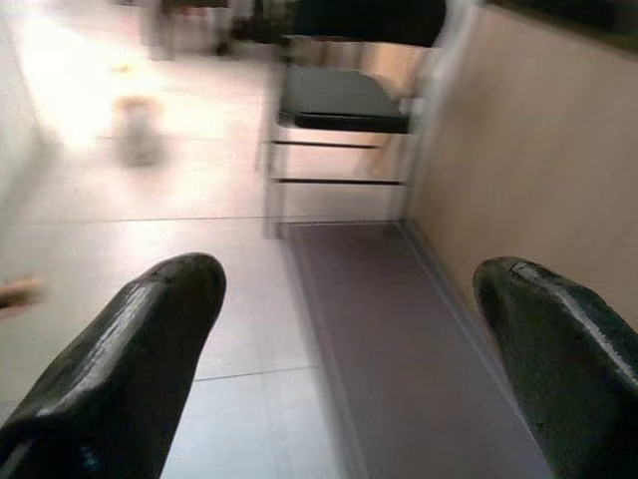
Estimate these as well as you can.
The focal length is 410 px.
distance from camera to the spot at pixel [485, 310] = 4 in
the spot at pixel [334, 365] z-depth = 38 in
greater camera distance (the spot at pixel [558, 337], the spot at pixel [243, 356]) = The spot at pixel [243, 356]
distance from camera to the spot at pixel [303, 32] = 40 in
